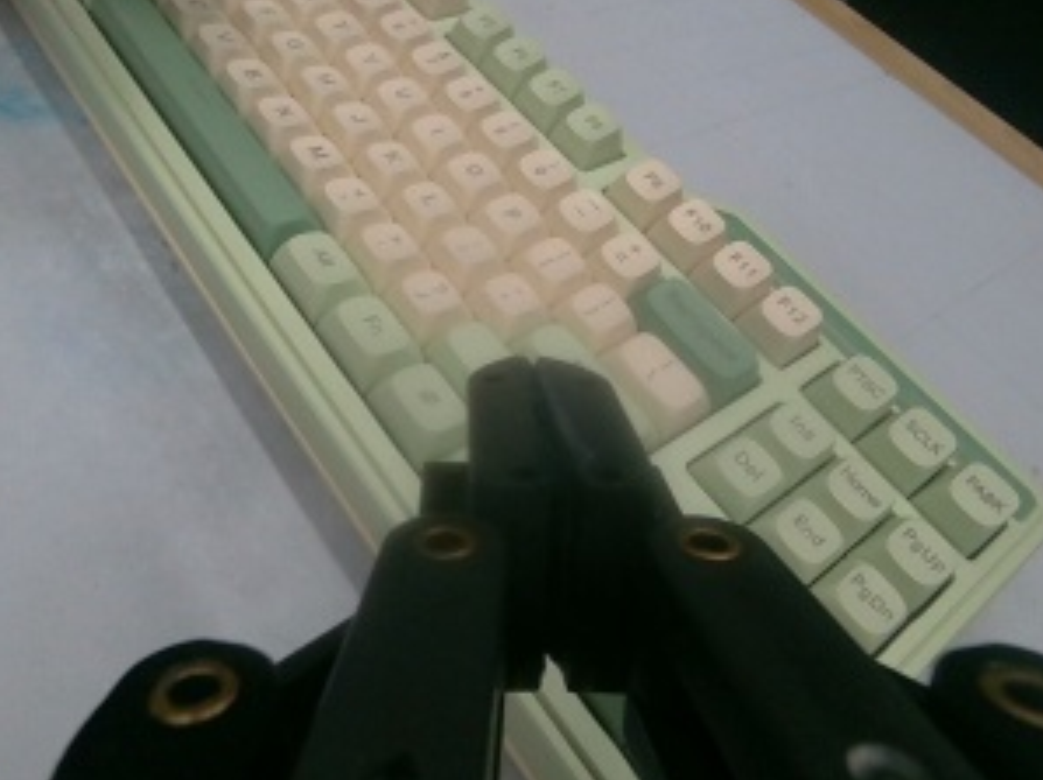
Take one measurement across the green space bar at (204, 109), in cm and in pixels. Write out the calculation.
Real size ≈ 1.6 cm
Endpoints: (176, 130), (221, 97)
Size in pixels = √((221 - 176)² + (130 - 97)²) = 56 px
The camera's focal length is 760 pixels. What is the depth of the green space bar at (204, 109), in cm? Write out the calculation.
Depth = focal length × real size / size in pixels = 760 × 1.6 / 56 = 21.7 cm
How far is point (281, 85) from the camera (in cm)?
22.5
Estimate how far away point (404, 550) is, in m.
0.07
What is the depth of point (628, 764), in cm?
13.7
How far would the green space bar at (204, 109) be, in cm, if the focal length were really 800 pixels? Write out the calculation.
Depth = focal length × real size / size in pixels = 800 × 1.6 / 56 = 22.9 cm
